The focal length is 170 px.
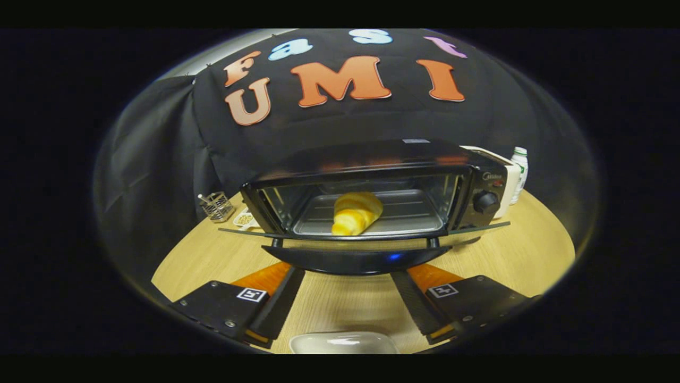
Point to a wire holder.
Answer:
(216,206)

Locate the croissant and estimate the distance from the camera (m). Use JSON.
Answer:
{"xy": [356, 213], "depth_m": 0.269}

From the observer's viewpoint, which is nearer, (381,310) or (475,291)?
(475,291)

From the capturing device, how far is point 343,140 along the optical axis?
733mm

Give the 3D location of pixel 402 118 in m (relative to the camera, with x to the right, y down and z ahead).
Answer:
(0.240, -0.379, 0.626)

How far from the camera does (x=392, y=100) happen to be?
0.58m

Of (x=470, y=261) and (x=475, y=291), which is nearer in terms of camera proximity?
(x=475, y=291)

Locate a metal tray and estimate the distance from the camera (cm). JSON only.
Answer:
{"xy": [414, 213], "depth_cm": 29.4}

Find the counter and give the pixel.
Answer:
(510,255)

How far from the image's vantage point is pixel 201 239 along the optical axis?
0.44 meters

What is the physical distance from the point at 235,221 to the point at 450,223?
619 millimetres

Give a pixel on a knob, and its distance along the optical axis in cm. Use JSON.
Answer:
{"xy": [486, 201], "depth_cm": 17.0}

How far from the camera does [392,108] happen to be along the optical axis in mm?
606

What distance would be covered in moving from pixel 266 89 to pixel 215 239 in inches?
30.27

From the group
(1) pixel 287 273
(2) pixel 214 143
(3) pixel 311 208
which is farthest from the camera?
(2) pixel 214 143

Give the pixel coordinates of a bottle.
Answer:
(519,173)

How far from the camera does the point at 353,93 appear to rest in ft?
1.95

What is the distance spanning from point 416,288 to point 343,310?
0.19 m

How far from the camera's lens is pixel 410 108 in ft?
1.94

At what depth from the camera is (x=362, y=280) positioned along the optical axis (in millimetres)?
263

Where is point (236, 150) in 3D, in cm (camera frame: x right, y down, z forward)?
(-64.1, -32.6, 84.9)

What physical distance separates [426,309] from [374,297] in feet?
0.65

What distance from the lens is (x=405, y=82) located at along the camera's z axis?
51.9 centimetres
